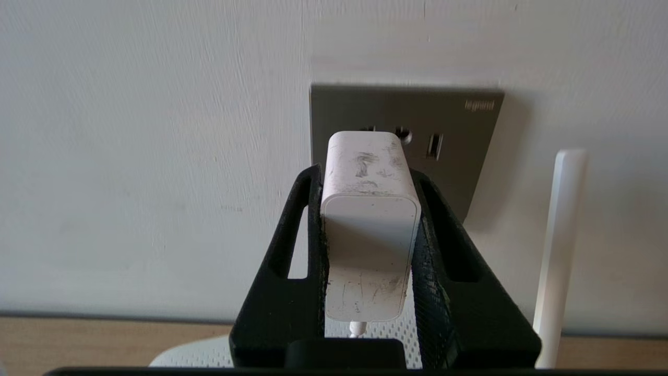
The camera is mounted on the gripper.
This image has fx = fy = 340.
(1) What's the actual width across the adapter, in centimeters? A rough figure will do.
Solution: Looks like 3cm.
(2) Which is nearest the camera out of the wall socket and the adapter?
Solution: It looks like the adapter is nearer.
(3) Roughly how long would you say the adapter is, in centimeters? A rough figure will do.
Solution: 7cm.
